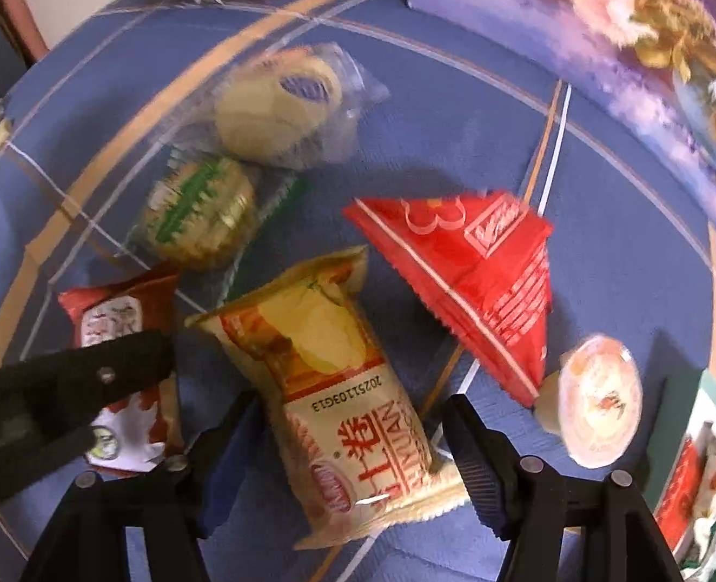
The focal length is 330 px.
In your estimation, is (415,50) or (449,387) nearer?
(449,387)

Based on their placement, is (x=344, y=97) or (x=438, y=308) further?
(x=344, y=97)

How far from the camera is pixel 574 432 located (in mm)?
85

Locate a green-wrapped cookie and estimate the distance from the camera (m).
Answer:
(197,215), 0.115 m

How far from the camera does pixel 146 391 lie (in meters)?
0.093

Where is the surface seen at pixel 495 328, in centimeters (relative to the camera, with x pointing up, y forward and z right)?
(-0.9, 8.2, 3.6)

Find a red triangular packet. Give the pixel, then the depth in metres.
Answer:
[483,279], 0.084 metres

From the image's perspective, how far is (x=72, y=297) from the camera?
9.9 cm

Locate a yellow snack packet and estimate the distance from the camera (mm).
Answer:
(321, 356), 91 mm

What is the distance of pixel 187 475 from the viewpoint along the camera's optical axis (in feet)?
0.205

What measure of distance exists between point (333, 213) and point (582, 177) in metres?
0.158

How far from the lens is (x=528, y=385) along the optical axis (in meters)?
0.079

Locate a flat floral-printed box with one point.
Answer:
(640, 37)

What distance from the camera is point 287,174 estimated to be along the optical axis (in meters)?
0.142

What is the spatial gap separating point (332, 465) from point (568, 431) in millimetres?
76

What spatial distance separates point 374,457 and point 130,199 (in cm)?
16.7

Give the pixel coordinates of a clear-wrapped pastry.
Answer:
(277,107)

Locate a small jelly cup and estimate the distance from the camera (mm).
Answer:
(596,404), 88 mm

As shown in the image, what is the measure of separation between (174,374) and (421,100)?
0.190 metres

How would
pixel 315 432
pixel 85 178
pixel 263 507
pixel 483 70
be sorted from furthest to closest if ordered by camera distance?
pixel 483 70 > pixel 85 178 > pixel 263 507 > pixel 315 432

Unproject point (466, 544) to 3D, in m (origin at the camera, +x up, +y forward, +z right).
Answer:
(-0.104, 0.102, 0.046)

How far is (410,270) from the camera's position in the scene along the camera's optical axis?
88 mm

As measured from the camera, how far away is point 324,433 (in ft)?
0.261
